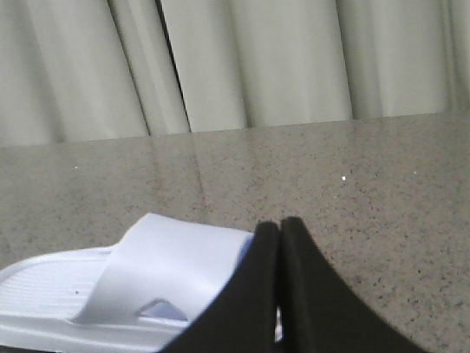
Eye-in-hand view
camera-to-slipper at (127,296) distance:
25.3 centimeters.
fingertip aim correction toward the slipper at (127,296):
Left by 9.0 centimeters; down by 10.7 centimeters.
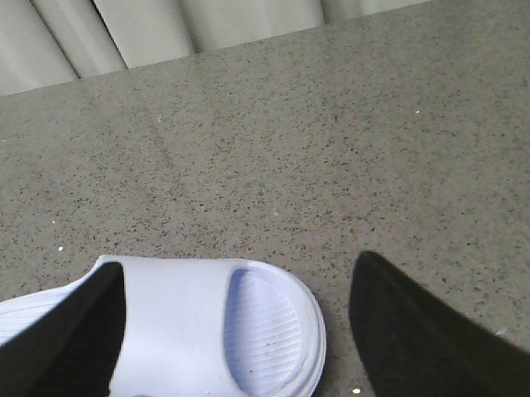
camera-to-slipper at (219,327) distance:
23.0 centimeters.
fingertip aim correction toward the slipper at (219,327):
Left by 1.0 centimeters; down by 8.7 centimeters.
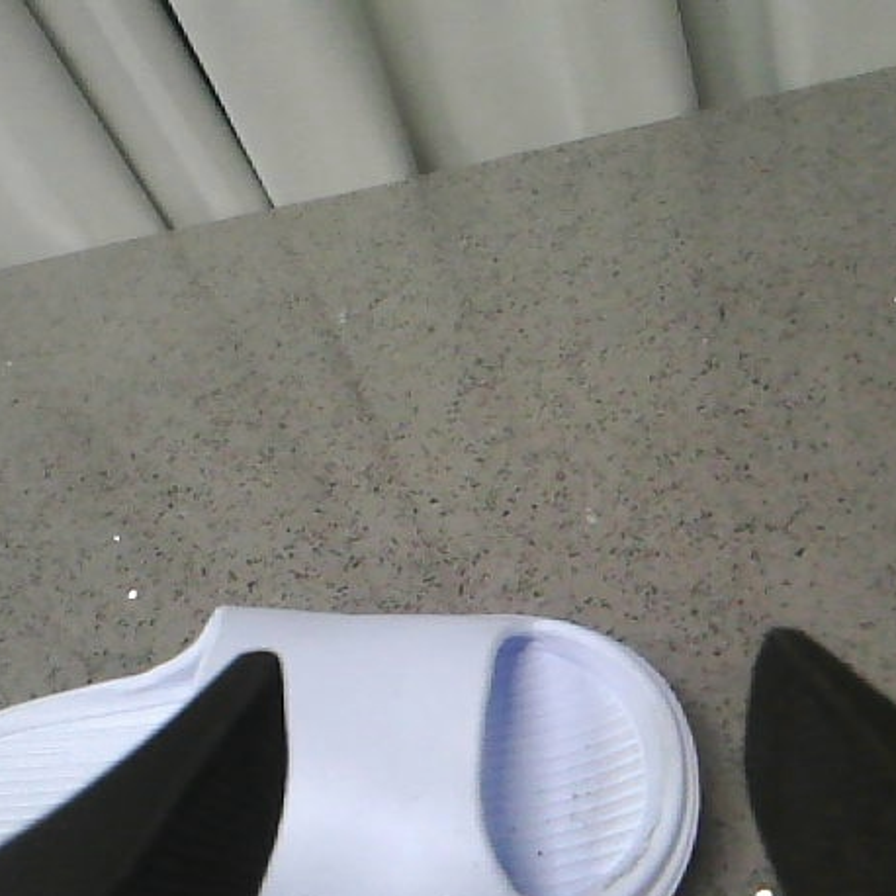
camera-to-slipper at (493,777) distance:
23.5 centimeters.
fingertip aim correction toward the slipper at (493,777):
Left by 0.6 centimeters; down by 8.7 centimeters.
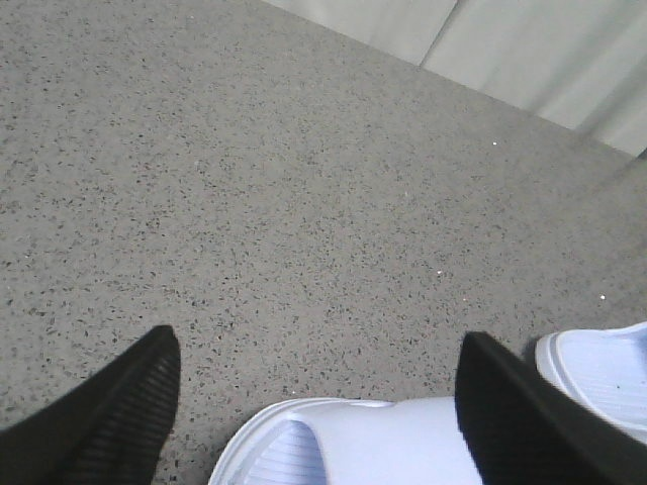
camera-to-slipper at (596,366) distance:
37.6 centimeters.
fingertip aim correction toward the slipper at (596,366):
Right by 20.7 centimeters; down by 16.1 centimeters.
